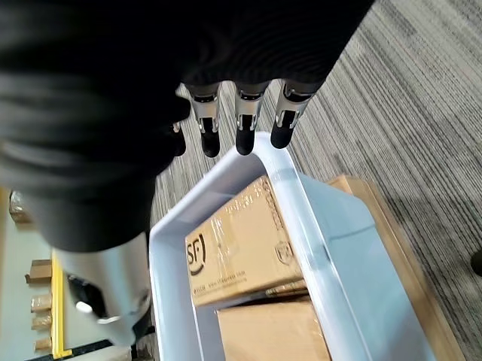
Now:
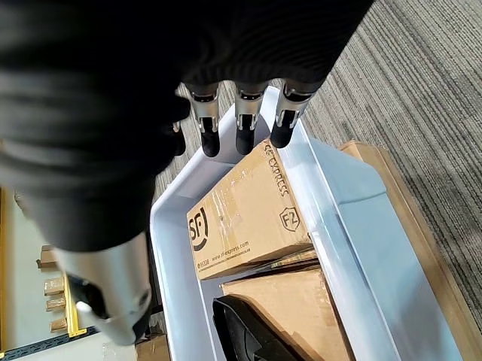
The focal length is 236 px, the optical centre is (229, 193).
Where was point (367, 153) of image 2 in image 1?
[357, 186]
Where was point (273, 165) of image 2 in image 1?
[270, 200]
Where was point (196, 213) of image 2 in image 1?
[195, 239]
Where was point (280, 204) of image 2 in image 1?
[275, 238]
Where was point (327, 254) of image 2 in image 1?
[317, 290]
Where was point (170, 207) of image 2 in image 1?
[169, 231]
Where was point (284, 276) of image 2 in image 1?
[278, 306]
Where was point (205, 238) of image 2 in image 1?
[202, 264]
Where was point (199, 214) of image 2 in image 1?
[198, 240]
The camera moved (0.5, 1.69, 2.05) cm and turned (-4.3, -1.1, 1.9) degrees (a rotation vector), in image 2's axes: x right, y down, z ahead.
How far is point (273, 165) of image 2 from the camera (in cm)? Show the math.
Match in image 1: (270, 200)
Lens distortion: small
Corrected for the turn = (270, 200) rotated by (4.3, 1.1, -1.9) degrees = (275, 181)
Shift in y = 181 - 165 = 16 px
Pixels from centre = 181 - 193 = -12 px
Depth = (focal length · move down - pixels from centre · move ahead) / shift = (236 · 1.69 - (-12) · 2.05) / 16 = (398.84 - (-24.6)) / 16 = 423.44 / 16 = 26.5 cm
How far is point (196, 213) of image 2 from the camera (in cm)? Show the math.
Match in image 1: (195, 239)
Lens distortion: small
Corrected for the turn = (195, 239) rotated by (4.3, 1.1, -1.9) degrees = (201, 222)
Shift in y = 222 - 213 = 9 px, too small to triangulate
Estimated depth ≈ 38.4 cm
